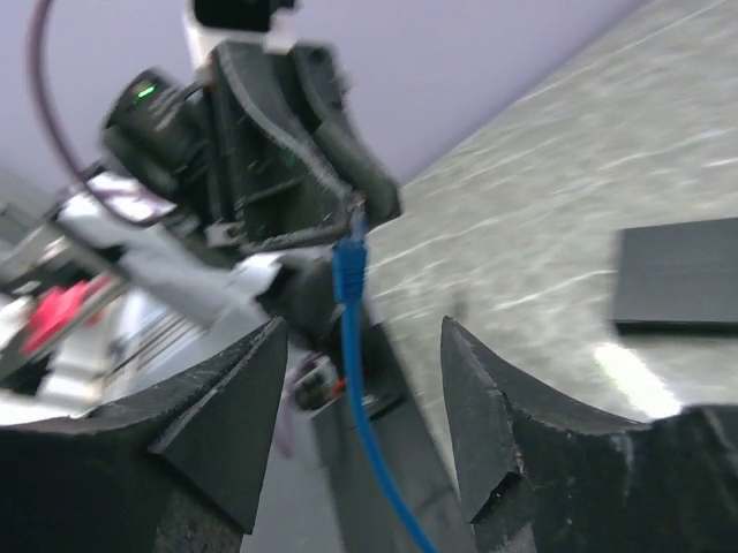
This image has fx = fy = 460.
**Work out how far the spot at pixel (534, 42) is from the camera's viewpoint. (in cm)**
68.9 cm.

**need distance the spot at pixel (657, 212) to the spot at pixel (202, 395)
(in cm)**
approx 47.5 cm

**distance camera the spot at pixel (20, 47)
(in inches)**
The spot at pixel (20, 47) sits about 21.2 in away.

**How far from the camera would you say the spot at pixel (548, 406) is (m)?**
Around 0.078 m.

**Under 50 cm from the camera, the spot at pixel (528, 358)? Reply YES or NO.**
YES

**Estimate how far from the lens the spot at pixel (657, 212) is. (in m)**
Its depth is about 0.438 m.

